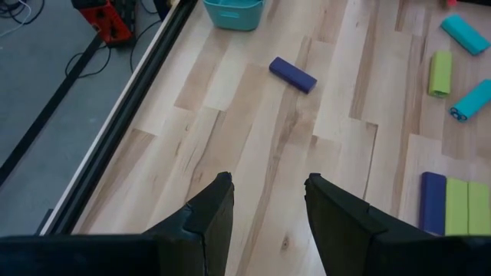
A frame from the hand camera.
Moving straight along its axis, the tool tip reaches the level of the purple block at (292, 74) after 0.301 meters.
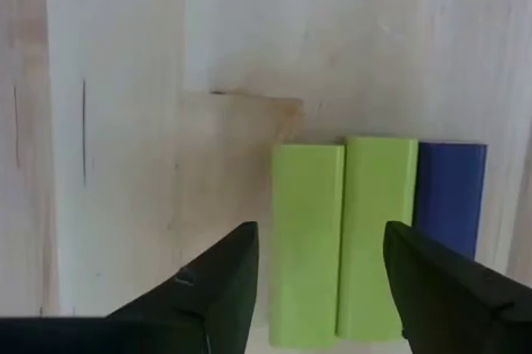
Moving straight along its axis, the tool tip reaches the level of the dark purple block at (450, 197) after 0.025 meters.
